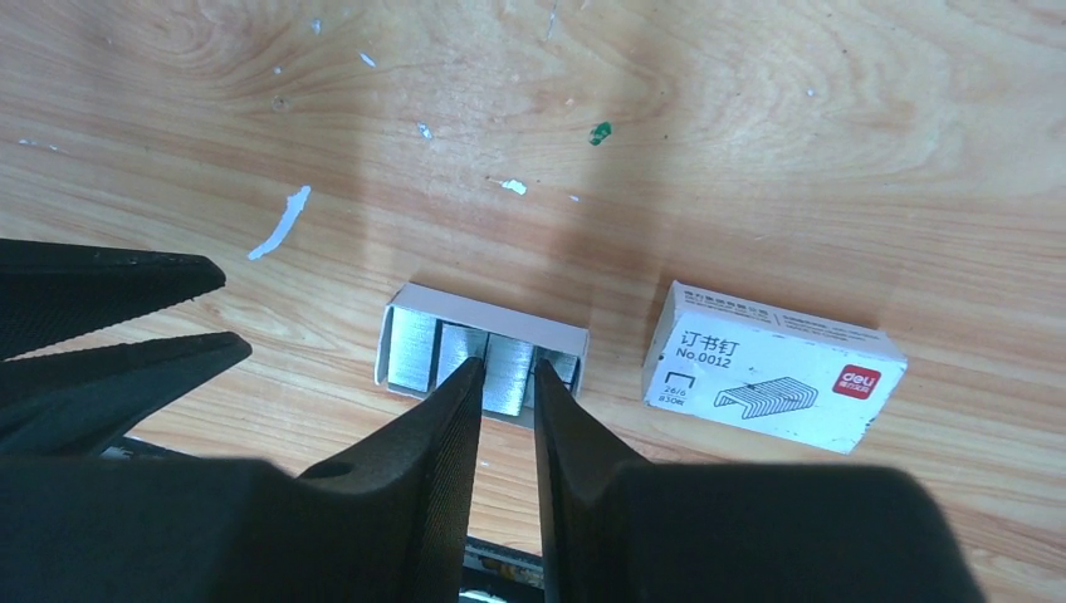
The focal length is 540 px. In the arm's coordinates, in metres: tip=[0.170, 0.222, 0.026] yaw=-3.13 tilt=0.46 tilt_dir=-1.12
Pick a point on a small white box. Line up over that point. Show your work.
Small white box: at (774, 371)
Spot straight below the gripper: (508, 364)
Gap right in the image ≈ 0.068 m
Gap up in the image ≈ 0.011 m
Image right, in the arm's axes = (cos(yaw), sin(yaw)) = (cos(-3.13), sin(-3.13)) = (-1.000, -0.012)
Image up, in the arm's axes = (-sin(yaw), cos(yaw)) = (0.012, -1.000)
Move = gap right · image right + gap up · image up = 0.068 · (-1.000, -0.012) + 0.011 · (0.012, -1.000) = (-0.068, -0.012) m
New position = tip + move = (0.170, 0.222) + (-0.068, -0.012) = (0.102, 0.210) m
Distance to move = √((-0.068)² + (-0.012)²) = 0.069 m
Already lined up (within 0.02 m)? 0.069 ≥ 0.02, so no
